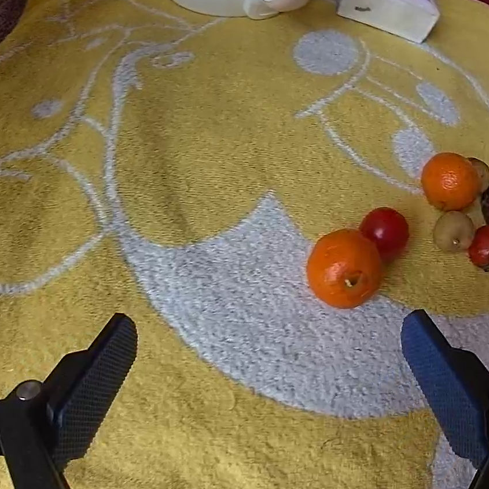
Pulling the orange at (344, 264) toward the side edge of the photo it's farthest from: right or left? left
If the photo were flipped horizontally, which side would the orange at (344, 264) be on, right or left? left
